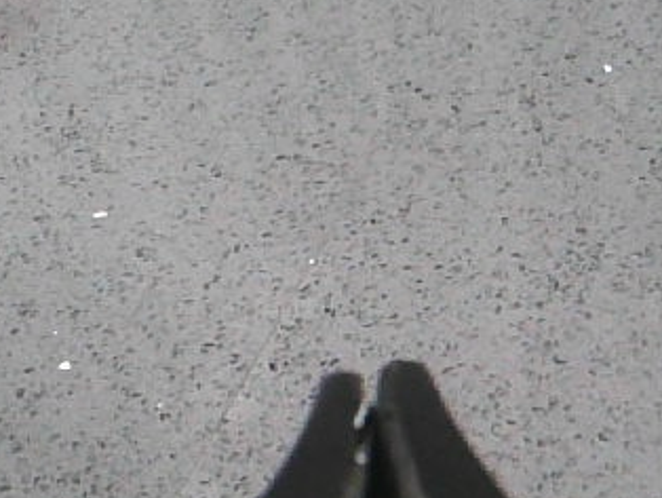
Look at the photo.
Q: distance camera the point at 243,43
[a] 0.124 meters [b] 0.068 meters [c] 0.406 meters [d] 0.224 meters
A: c
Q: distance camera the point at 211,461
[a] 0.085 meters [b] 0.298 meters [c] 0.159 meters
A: b
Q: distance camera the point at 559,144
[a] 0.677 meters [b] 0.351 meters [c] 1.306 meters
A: b
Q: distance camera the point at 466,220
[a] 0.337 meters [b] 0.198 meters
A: a
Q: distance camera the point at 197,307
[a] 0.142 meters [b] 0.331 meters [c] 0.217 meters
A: b
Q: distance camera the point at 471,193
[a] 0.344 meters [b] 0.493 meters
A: a
